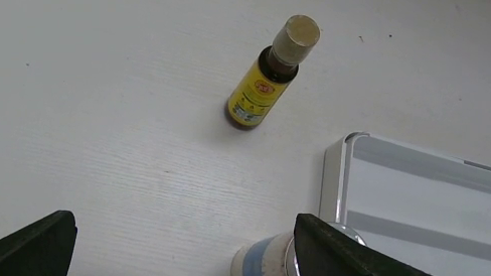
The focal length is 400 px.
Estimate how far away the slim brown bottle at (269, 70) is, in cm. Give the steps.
Actual size ≈ 3.5 cm
Edge pixels: (256, 60), (288, 84)
Size in pixels = √((288 − 256)² + (84 − 60)²) = 40 px
Depth = focal length × actual size / size in pixels = 400 × 3.5 / 40 = 35.0 cm
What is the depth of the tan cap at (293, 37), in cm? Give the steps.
Actual size ≈ 2.7 cm
Edge pixels: (282, 29), (310, 50)
Size in pixels = √((310 − 282)² + (50 − 29)²) = 35 px
Depth = focal length × actual size / size in pixels = 400 × 2.7 / 35 = 30.9 cm
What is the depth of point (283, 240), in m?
0.282
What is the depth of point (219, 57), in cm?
45.1
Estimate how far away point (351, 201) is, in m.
0.425
